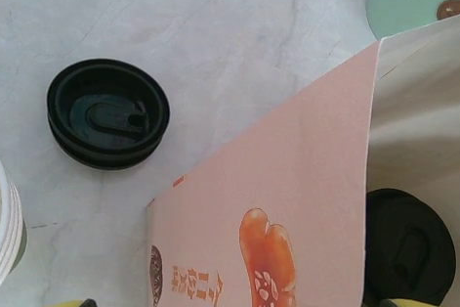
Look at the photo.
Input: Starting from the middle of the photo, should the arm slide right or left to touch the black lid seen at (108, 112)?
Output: left
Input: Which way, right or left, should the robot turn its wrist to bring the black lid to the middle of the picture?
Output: left
